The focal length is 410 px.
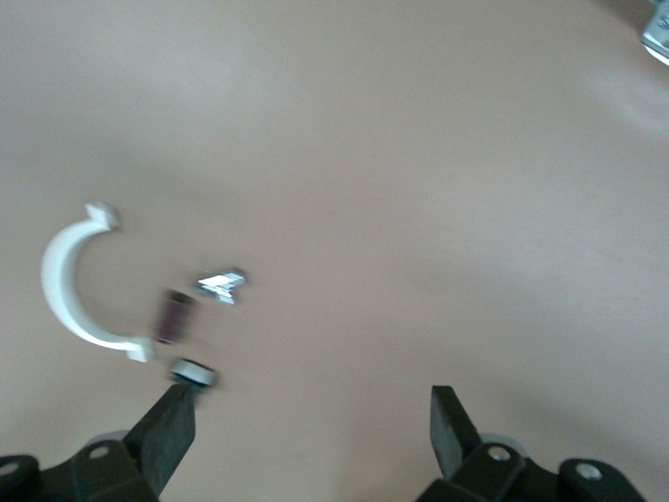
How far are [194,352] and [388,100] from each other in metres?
0.40

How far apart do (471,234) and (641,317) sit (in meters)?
0.24

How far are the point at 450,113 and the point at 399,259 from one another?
180 mm

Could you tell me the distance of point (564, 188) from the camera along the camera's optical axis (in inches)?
18.74

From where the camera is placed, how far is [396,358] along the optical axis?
524 mm

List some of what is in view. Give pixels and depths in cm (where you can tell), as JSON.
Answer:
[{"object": "white half-ring plastic clamp", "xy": [65, 281]}, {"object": "small brown block", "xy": [175, 316], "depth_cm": 50.4}, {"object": "small black-and-white switch", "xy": [193, 372], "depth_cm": 51.5}, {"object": "silver metal fitting", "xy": [222, 284], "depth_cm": 49.3}]

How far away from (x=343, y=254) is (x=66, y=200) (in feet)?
1.14

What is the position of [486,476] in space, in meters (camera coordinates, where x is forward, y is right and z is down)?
(0.097, 0.036, 0.053)

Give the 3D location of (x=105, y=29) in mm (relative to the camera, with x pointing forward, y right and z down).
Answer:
(455, -264, -256)

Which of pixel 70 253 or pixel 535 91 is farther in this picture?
pixel 70 253

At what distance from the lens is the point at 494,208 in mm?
483

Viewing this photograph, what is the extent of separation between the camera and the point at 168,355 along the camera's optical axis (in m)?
0.53

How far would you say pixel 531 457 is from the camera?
54.7 cm

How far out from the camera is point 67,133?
0.48 m

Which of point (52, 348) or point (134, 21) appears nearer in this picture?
point (134, 21)

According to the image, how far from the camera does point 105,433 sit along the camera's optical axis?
555mm

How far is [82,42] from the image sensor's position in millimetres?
459

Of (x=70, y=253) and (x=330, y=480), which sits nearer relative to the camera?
(x=70, y=253)
